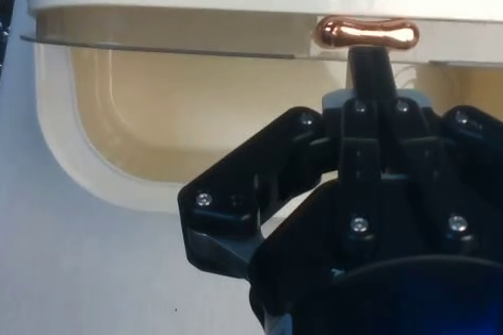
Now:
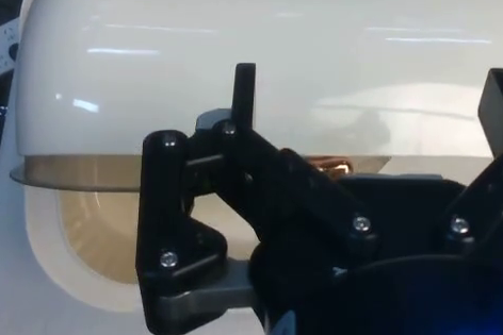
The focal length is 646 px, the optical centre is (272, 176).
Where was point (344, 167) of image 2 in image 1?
[409, 32]
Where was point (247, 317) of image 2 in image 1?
hidden
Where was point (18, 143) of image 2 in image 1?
out of view
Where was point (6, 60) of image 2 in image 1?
out of view
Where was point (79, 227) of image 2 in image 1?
[94, 122]
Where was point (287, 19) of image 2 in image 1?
out of view
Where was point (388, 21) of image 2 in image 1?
out of view
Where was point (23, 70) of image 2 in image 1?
out of view
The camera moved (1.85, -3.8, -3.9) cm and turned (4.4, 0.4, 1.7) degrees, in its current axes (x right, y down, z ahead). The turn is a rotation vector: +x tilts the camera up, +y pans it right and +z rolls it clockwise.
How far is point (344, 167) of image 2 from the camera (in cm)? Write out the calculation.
In image 1: (409, 32)
Lens distortion: small
Corrected for the turn = (409, 32) rotated by (-4.4, -0.4, -1.7) degrees = (399, 80)
Disparity in y = 80 - 167 = -87 px
Pixels from centre = 80 - 176 = -96 px
Depth = (focal length * move down - pixels from centre * move ahead) / disparity = (646 * (-3.8) - (-96) * (-3.9)) / (-87) = (-2454.8 - 374.4) / (-87) = -2829.2 / (-87) = 32.5 cm
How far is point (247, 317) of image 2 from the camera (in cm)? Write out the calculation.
In image 1: hidden, so can't triangulate
Depth by eye ~ 62.6 cm
